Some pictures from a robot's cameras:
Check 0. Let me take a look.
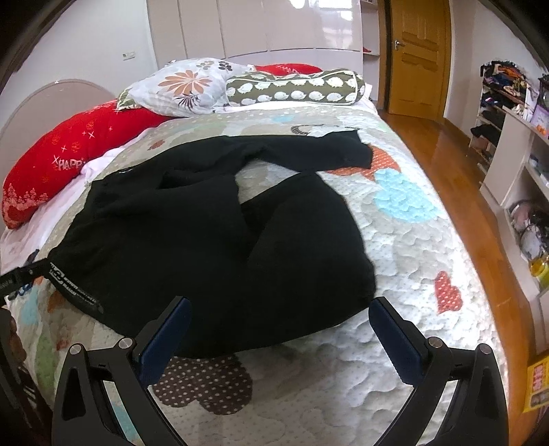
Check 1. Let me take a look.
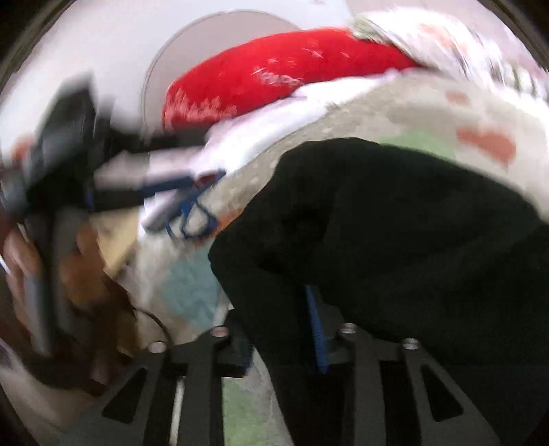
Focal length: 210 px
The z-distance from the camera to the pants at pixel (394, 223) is 100 millimeters.
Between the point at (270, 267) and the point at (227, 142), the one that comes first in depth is the point at (270, 267).
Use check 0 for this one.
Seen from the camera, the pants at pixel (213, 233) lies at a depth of 177 millimeters.
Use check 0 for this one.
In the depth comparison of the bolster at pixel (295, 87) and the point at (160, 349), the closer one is the point at (160, 349).
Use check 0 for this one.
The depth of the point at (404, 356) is 66 millimeters.
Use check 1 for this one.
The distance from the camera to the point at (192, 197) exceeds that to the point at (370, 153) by 165 millimeters.
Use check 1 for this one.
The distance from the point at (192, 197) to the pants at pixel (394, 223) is 270 millimeters.
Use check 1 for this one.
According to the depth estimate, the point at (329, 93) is 420 millimeters from the camera.
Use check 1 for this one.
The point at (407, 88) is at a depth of 275 millimeters.
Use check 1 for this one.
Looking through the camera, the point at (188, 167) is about 454 millimeters away.
